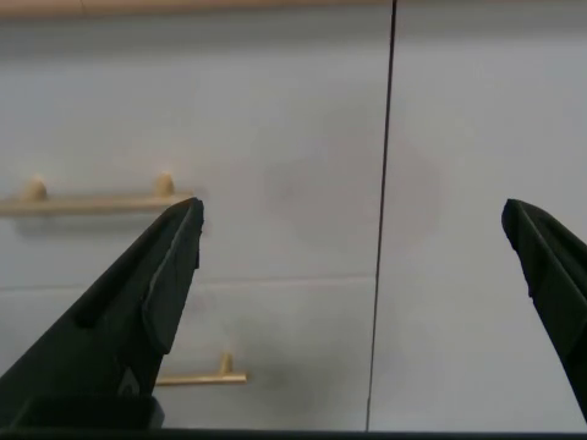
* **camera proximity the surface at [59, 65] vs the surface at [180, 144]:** the surface at [59, 65]
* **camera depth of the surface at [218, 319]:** 42.4 centimeters
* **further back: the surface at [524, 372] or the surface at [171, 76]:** the surface at [524, 372]
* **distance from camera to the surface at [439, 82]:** 26.1 centimeters
